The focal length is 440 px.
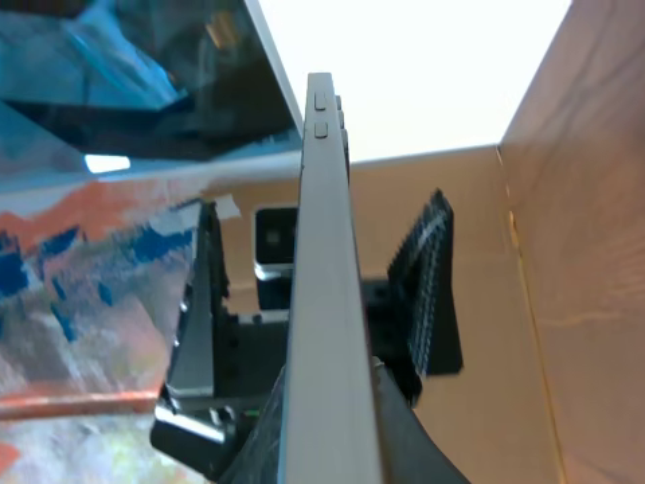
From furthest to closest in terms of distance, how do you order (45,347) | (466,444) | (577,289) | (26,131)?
(45,347), (26,131), (466,444), (577,289)

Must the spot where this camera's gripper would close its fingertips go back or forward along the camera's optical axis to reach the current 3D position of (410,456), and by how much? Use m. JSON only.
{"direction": "back", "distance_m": 0.035}

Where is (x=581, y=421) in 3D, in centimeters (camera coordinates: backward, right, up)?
(-58.7, 35.0, -24.2)

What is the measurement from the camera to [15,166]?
2.859 ft

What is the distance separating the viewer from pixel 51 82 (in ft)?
2.122

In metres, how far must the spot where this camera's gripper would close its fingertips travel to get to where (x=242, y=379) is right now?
0.105

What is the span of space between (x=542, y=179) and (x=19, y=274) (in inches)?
38.43

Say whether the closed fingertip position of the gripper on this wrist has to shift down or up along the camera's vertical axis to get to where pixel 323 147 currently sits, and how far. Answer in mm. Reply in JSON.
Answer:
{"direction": "up", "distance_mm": 61}

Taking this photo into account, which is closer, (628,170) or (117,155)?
(628,170)

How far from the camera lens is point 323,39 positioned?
0.542m

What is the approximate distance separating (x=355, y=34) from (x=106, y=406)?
749mm

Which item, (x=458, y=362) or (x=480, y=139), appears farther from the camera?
(x=480, y=139)

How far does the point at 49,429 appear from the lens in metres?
0.793

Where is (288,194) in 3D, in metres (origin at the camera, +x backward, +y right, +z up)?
(-0.838, -0.066, 0.092)

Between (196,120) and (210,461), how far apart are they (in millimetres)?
626

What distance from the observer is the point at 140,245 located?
85.3cm

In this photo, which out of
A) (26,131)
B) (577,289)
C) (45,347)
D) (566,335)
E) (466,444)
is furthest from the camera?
(45,347)

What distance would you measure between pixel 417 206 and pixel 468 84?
0.243m

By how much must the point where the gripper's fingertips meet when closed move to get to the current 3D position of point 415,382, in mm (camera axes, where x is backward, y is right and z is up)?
(-110, 45, -31)

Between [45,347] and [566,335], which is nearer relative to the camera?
[566,335]

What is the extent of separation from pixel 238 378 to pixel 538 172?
59.5cm

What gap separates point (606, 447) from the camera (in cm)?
52.6

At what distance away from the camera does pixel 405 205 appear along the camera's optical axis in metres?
0.807

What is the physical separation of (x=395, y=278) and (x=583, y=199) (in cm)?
40.2

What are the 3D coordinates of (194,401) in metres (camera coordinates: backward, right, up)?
(-0.183, -0.054, -0.067)

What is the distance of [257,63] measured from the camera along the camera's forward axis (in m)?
0.631

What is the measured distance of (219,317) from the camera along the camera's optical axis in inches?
7.49
